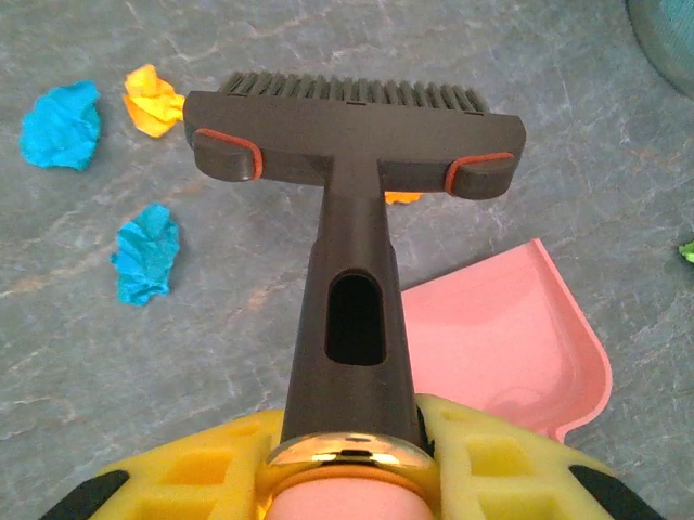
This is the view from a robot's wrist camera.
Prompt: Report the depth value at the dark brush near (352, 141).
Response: 6.0in.

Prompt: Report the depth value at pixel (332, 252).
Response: 4.0in.

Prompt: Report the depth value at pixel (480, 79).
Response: 14.3in.

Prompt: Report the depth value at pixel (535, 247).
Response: 13.6in.

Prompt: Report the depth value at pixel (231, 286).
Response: 12.9in.

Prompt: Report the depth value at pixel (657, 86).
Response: 15.1in.

